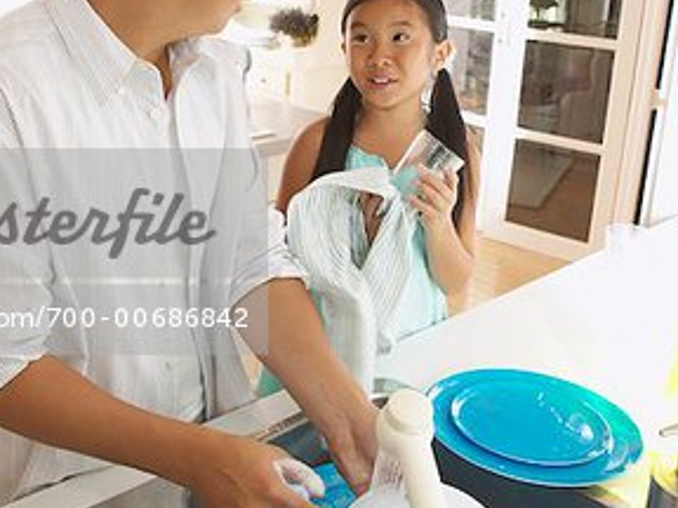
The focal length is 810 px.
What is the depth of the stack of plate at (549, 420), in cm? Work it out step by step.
Opposite edges: (426, 395), (644, 445)
True size ≈ 27.2 cm
Size in pixels = √((644 − 426)² + (445 − 395)²) = 224 px
Distance = focal length × true size / size in pixels = 810 × 27.2 / 224 = 98.4 cm
